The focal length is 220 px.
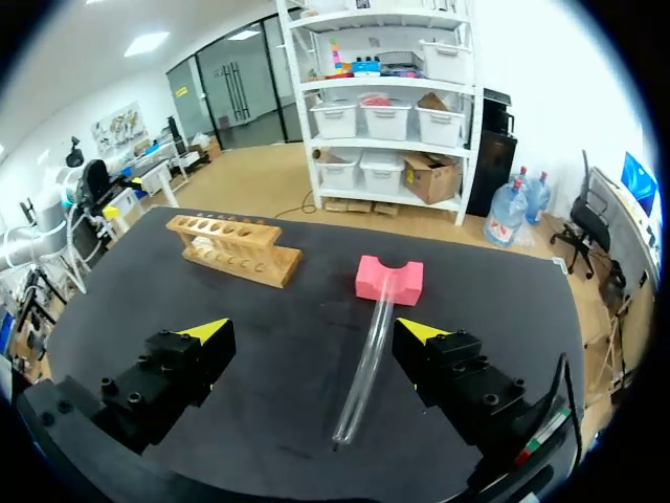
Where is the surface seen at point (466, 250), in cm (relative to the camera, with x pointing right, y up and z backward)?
(24.2, -1.2, -31.0)

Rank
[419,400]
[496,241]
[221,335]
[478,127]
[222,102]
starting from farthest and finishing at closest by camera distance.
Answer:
1. [222,102]
2. [496,241]
3. [478,127]
4. [419,400]
5. [221,335]

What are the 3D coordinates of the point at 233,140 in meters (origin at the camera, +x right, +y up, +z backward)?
(-1.672, 1.994, -3.724)

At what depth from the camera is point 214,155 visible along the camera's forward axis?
3.590 m

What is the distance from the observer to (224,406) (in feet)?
0.616

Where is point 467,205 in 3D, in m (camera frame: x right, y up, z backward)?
(1.154, 0.299, -1.445)

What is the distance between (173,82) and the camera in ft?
10.084

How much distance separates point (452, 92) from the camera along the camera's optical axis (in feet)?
3.803

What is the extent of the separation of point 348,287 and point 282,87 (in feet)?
11.694

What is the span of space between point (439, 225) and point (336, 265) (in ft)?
4.618

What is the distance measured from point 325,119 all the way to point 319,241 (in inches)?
47.36

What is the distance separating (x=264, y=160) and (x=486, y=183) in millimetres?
2740

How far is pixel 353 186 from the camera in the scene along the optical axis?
5.250 ft

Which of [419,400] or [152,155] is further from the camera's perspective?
[152,155]

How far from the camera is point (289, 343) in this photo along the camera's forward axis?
247 mm

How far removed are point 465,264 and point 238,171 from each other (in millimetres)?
3092

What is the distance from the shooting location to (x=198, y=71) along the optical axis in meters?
2.779

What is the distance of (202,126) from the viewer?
370.0cm

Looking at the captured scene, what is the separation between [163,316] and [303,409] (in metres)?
0.269

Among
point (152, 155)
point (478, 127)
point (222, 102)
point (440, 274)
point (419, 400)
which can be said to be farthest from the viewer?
point (222, 102)

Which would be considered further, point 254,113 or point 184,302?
point 254,113

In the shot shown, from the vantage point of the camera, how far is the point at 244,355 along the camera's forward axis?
23.8cm
